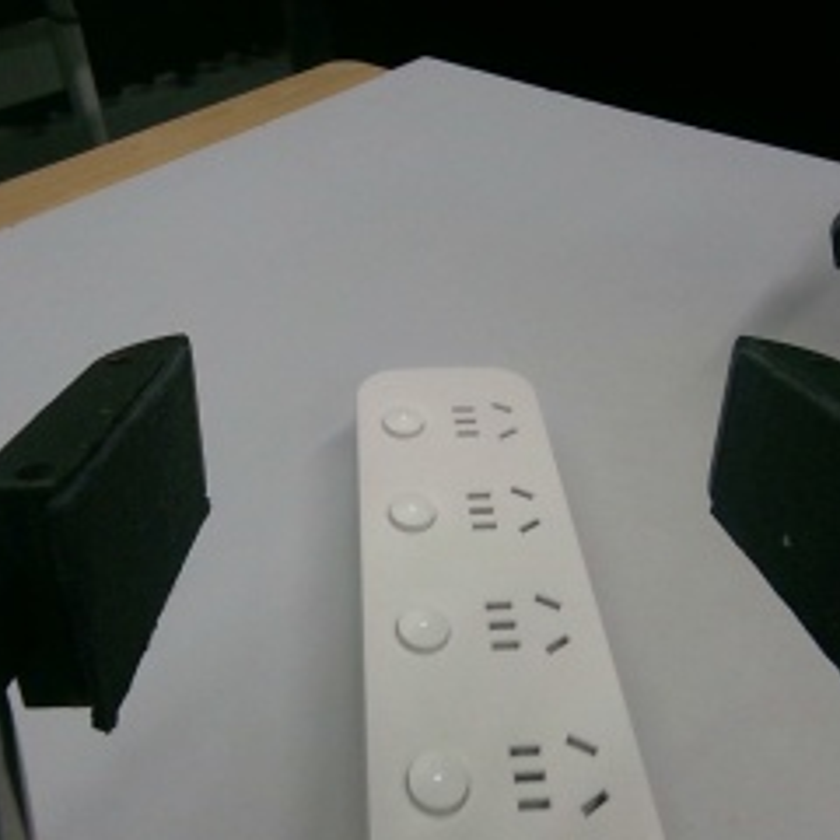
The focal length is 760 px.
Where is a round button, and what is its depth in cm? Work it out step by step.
Location: (439, 785)
Edge pixels: (407, 784), (467, 784)
Size in pixels = 467 - 407 = 60 px
True size ~ 1.4 cm
Depth = focal length * true size / size in pixels = 760 * 1.4 / 60 = 17.7 cm
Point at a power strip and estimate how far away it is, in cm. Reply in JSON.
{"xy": [502, 743], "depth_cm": 18.9}
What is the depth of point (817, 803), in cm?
20.8
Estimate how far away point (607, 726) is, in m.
0.192
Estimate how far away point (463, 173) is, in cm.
50.9
